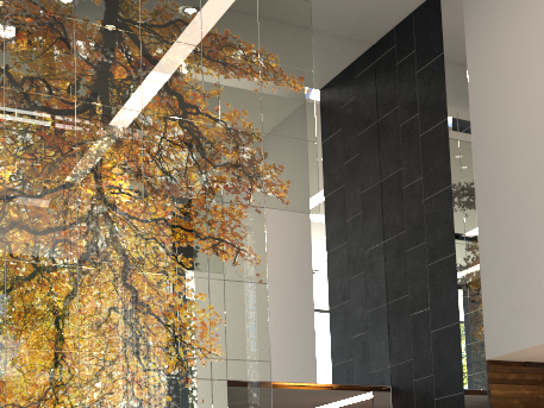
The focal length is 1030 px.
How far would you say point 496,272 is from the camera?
7.58 metres

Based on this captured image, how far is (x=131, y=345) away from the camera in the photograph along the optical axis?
6878 millimetres

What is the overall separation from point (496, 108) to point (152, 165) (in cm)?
259

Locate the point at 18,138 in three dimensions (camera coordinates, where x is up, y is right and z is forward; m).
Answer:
(0.39, -1.61, 7.00)

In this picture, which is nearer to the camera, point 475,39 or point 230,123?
point 230,123

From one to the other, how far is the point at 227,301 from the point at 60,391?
135cm

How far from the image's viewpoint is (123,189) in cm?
720

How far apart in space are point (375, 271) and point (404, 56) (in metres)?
1.86

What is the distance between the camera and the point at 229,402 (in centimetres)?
704

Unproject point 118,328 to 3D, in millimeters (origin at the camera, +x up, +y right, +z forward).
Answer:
(-825, -1012, 6877)

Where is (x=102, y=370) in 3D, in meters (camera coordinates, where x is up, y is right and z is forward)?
(-1.08, -1.10, 6.74)

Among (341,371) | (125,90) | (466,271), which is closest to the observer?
(125,90)

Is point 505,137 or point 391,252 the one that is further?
point 391,252

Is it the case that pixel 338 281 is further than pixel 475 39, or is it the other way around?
pixel 338 281

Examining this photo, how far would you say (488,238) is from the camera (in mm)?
7736

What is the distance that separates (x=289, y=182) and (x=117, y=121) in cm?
131

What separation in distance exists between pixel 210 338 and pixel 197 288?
357mm

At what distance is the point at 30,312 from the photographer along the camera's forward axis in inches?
263

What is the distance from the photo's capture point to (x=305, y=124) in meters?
8.01

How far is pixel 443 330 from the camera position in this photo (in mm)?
8116

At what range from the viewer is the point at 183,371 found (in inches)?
275

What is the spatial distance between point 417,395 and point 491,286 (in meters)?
1.28

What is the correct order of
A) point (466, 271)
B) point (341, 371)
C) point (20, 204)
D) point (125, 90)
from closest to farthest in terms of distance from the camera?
1. point (20, 204)
2. point (125, 90)
3. point (466, 271)
4. point (341, 371)
